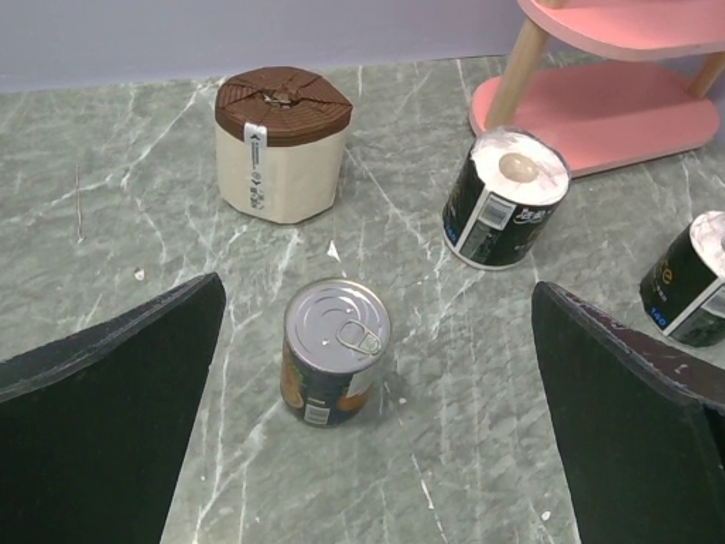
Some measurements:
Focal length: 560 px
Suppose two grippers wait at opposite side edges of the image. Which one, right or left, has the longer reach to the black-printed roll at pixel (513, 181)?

left

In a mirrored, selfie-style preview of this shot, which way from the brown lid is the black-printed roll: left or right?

left

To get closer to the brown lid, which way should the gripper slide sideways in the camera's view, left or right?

left

